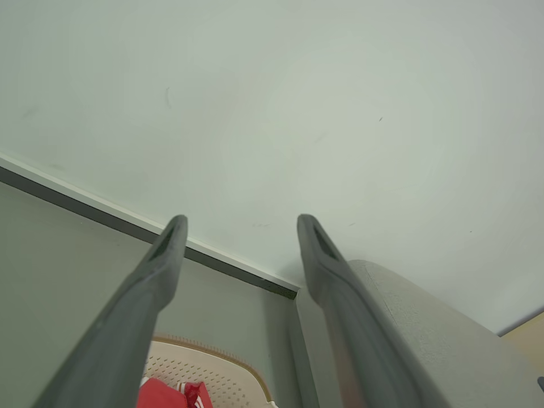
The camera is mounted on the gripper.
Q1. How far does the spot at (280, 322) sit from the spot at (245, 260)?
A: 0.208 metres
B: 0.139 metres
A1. A

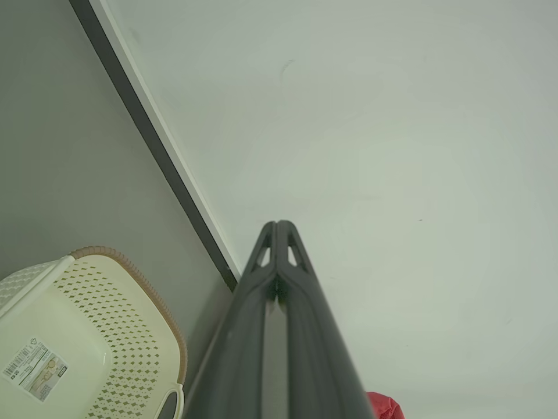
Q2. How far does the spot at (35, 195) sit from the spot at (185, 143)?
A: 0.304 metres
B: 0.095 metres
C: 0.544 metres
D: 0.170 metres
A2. A

